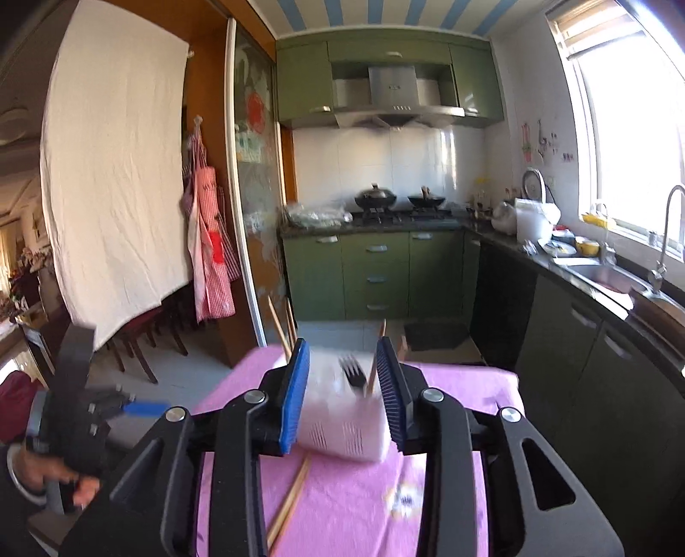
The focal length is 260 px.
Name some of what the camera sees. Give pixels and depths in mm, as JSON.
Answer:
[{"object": "holder", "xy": [343, 424], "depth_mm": 287}, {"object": "red apron", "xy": [210, 257], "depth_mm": 1192}, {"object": "loose chopsticks", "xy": [289, 504], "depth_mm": 251}]

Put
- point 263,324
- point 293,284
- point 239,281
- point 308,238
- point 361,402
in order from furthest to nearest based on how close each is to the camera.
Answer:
point 293,284
point 308,238
point 263,324
point 239,281
point 361,402

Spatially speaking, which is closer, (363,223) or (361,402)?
(361,402)

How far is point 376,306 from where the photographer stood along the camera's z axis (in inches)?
76.36

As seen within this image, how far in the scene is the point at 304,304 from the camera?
6.560 feet

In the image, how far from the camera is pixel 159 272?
3.281 ft

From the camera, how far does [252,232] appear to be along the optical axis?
139.1 centimetres

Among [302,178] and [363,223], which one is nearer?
[363,223]

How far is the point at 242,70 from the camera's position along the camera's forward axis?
1082mm

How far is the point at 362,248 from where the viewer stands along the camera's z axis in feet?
5.847

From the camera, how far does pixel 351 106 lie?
1.523 meters

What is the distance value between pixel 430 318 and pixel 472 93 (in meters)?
1.805

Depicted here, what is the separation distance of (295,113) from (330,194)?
2.513 feet

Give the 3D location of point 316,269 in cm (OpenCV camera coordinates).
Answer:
(-16.9, -9.3, 187.2)

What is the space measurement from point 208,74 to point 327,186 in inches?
53.81

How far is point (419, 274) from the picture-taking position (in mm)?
1810

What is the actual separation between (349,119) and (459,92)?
34.72 inches

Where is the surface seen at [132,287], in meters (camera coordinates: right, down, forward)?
(-0.840, 0.018, 0.826)
